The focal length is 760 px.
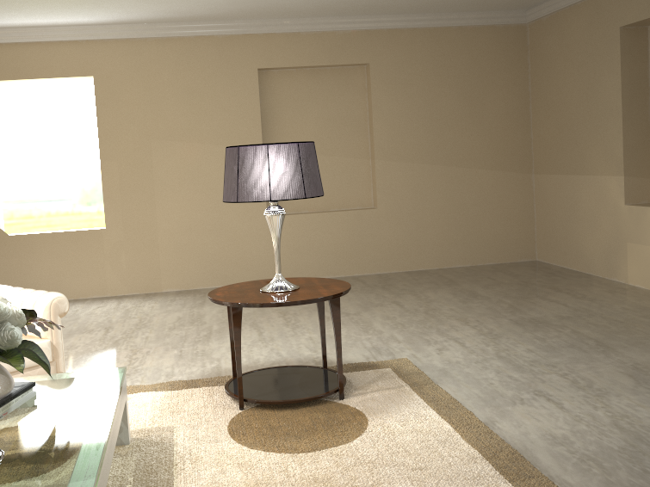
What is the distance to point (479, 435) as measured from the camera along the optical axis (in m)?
2.98

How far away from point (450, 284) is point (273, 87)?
2.40 meters

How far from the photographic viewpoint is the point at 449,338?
4572 mm

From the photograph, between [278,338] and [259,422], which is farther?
[278,338]

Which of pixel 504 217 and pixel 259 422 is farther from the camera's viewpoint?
pixel 504 217

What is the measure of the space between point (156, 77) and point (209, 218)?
134cm

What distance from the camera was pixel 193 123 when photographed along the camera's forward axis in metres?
6.70

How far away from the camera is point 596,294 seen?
5639 millimetres

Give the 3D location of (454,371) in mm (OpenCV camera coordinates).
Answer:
(647, 642, 3899)

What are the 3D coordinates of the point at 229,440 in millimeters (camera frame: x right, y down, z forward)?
(-382, 784, 3052)

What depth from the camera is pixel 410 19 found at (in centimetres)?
695

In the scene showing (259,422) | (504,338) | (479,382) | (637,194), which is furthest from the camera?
(637,194)

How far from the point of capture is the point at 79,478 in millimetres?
6060

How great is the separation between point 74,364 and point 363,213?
338cm

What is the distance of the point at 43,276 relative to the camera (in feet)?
21.6

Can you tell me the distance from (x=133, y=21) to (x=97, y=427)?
3406mm

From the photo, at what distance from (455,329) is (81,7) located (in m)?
3.65

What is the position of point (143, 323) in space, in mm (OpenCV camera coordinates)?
(-1309, 579, 5452)

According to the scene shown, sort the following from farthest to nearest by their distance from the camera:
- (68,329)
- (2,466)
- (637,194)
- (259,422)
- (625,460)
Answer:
(2,466), (637,194), (68,329), (259,422), (625,460)

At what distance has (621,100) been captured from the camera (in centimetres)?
584

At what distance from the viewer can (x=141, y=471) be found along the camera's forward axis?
9.09 feet

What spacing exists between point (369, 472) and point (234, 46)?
4853 millimetres
